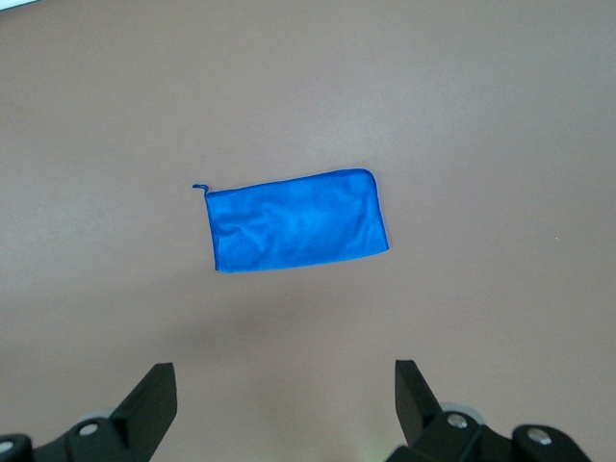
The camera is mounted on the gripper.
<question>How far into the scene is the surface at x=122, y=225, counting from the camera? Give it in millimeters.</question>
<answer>Estimated at 645 mm.</answer>
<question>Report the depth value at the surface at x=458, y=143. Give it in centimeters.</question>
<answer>61.4 cm from the camera.</answer>
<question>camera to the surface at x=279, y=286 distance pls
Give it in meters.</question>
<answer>Looks like 0.653 m.</answer>
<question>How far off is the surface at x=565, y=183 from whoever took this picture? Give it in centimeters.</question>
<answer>Roughly 61.7 cm from the viewpoint.</answer>
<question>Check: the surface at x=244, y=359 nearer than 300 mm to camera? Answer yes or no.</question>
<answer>No</answer>
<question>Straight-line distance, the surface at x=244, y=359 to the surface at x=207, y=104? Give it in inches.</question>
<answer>17.7 in or so.</answer>
